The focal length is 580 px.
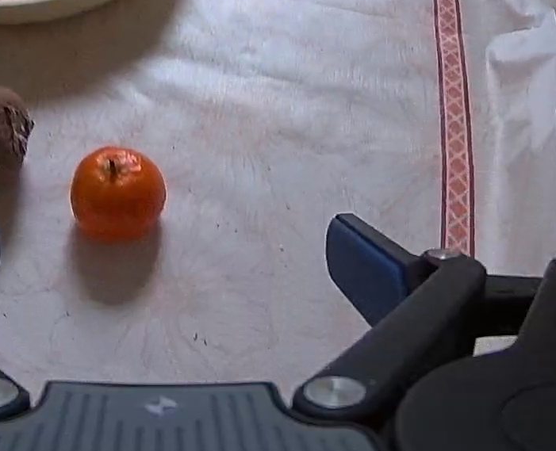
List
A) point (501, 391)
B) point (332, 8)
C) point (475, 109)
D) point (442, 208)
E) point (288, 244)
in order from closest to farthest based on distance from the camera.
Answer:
point (501, 391), point (288, 244), point (442, 208), point (475, 109), point (332, 8)

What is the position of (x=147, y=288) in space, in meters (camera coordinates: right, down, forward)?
(-0.052, 0.026, 0.236)

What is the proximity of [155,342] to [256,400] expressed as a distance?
0.170m

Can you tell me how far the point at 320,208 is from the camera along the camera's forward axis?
0.267 m

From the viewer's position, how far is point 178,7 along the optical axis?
1.038 feet

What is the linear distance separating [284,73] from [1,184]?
15.3 centimetres

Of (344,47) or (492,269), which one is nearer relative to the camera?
(492,269)

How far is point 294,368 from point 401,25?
21.2 centimetres

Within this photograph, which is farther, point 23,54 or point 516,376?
point 23,54

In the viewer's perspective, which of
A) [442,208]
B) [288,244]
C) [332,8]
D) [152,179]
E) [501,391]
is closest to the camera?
[501,391]

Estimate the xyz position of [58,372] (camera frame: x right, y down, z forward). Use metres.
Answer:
(-0.080, 0.060, 0.212)

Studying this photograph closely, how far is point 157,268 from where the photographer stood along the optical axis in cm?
24.1

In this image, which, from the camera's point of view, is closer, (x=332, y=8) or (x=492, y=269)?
(x=492, y=269)

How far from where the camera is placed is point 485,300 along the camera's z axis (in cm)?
9.2

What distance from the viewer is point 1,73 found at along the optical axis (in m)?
0.275

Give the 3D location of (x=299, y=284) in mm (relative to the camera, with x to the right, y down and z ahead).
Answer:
(9, 25, 247)

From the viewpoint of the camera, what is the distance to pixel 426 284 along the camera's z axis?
0.092m

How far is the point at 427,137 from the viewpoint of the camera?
0.296m

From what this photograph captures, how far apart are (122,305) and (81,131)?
0.295 feet

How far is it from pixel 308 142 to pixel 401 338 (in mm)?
213

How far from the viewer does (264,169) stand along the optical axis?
0.272 metres

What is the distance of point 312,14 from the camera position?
0.329 meters

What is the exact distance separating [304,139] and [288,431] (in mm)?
233
